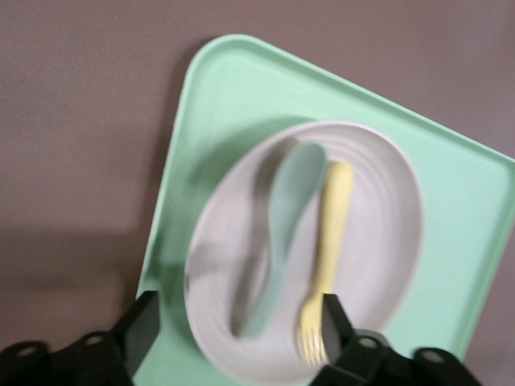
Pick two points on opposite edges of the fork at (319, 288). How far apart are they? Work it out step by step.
True size ≈ 16.0 cm
Opposite edges: (309, 363), (338, 161)
Apparent size = sqrt((338 - 309)^2 + (363 - 161)^2) = 204 px
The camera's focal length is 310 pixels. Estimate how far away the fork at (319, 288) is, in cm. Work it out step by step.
Distance from the camera = focal length * true size / apparent size = 310 * 16.0 / 204 = 24.3 cm
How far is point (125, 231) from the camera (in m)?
0.183
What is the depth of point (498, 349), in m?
0.434
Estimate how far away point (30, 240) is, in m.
0.164
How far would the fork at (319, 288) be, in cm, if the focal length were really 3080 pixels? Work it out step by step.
Distance from the camera = focal length * true size / apparent size = 3080 * 16.0 / 204 = 241.6 cm
